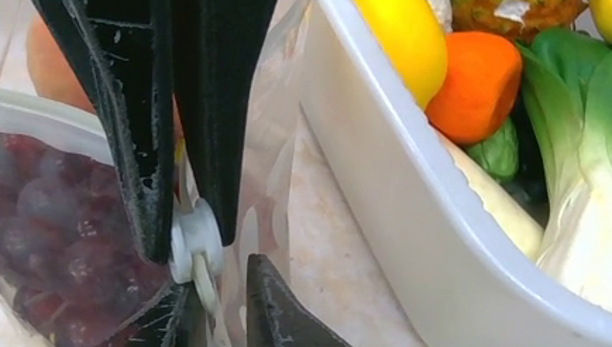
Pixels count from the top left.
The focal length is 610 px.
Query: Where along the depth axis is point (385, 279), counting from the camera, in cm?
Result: 40.3
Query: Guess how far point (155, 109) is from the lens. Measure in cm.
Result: 9.1
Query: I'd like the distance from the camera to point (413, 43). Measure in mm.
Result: 348
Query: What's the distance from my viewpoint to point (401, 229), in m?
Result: 0.338
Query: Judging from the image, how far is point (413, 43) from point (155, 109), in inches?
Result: 10.9
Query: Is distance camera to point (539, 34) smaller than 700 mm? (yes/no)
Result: yes
